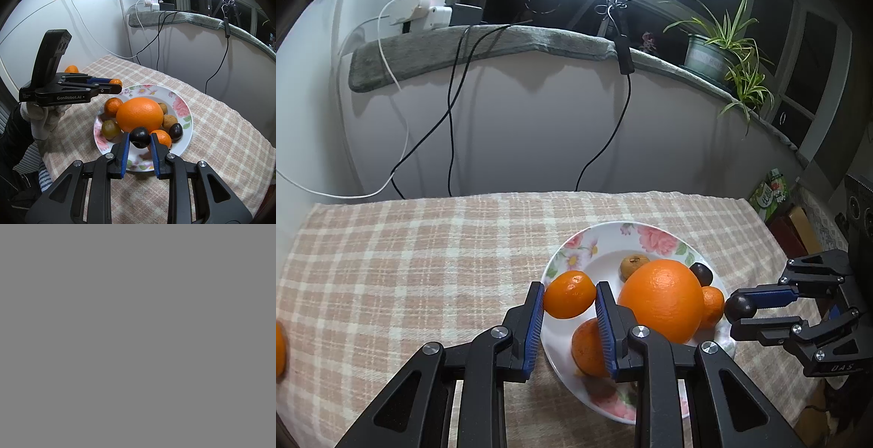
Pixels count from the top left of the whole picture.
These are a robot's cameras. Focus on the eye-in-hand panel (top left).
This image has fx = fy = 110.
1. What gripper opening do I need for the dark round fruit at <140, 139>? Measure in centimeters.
2.1 cm
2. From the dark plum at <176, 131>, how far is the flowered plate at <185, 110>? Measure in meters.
0.055 m
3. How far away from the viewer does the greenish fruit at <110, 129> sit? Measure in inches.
6.5 in
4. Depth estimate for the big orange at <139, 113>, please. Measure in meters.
0.150 m
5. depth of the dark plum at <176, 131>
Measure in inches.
5.8 in
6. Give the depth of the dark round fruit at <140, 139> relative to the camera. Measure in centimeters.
10.9 cm
